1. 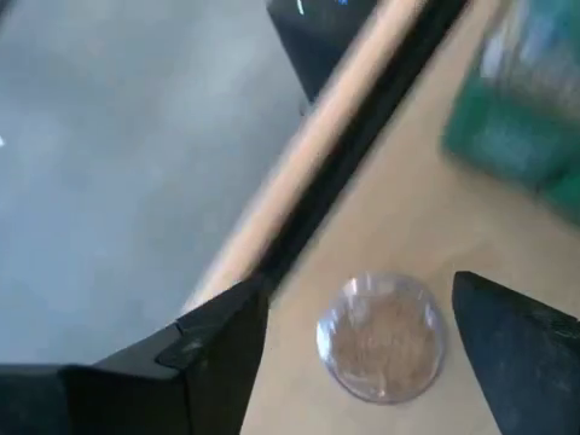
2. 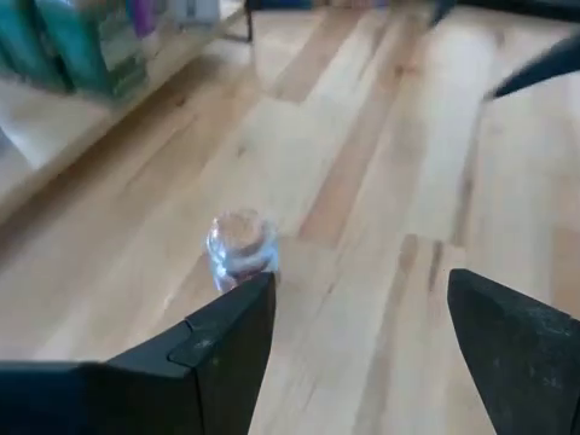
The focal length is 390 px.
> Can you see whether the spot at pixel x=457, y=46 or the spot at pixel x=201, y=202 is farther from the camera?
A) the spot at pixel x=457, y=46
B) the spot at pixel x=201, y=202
A
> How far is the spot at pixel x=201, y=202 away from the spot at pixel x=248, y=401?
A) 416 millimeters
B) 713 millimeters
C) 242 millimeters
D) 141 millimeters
C
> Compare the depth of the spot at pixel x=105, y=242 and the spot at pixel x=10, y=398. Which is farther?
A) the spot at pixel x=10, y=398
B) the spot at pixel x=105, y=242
B
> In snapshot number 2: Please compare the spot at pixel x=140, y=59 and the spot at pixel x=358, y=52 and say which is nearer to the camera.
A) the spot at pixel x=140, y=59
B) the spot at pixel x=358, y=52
A
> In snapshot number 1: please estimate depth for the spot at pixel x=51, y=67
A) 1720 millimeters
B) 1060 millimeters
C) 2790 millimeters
B
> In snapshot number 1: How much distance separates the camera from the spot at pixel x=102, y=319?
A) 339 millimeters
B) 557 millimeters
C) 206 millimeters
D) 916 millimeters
D
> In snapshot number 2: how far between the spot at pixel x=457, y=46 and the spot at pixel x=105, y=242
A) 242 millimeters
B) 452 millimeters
B
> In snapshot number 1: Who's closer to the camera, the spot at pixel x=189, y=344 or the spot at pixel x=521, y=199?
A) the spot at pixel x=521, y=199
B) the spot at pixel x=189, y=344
B
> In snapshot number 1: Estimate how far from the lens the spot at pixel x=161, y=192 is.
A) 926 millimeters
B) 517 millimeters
A
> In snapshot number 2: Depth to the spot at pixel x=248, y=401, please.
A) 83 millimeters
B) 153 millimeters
A
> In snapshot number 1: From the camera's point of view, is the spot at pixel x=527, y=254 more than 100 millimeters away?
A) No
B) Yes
B
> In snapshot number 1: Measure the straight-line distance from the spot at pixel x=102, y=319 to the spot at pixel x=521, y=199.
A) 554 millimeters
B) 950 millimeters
B
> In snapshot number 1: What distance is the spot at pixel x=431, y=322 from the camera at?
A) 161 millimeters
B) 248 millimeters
A
